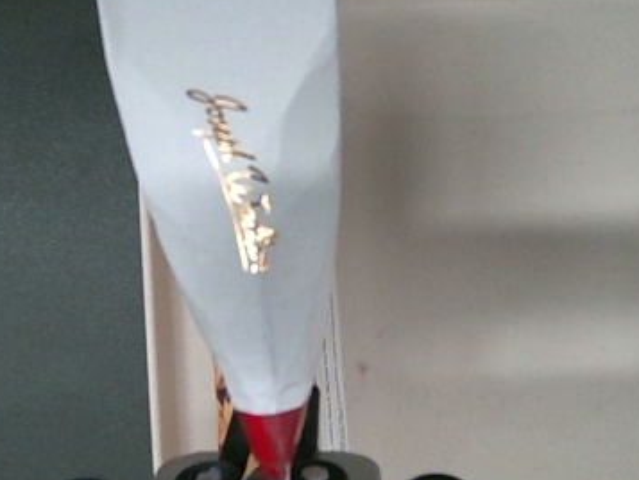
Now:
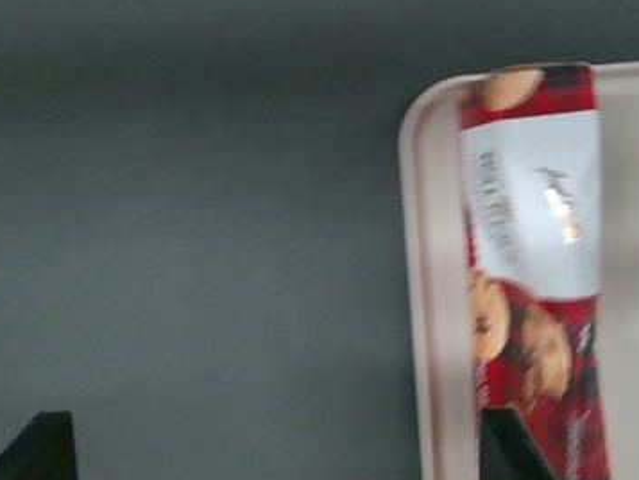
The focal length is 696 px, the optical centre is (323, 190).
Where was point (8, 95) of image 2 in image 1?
out of view
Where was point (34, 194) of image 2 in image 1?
out of view
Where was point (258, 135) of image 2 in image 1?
out of view
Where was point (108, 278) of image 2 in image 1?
out of view
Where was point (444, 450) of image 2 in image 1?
out of view
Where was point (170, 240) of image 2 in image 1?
out of view
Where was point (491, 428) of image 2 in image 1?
on the gripper
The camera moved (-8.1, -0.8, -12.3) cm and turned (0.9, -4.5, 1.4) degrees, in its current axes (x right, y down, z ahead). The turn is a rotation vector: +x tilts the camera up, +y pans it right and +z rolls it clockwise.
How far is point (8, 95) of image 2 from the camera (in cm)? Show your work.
In image 1: out of view, so can't triangulate
Depth by eye: about 37.5 cm
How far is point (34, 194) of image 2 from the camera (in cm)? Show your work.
In image 1: out of view, so can't triangulate
Depth by eye: about 37.4 cm
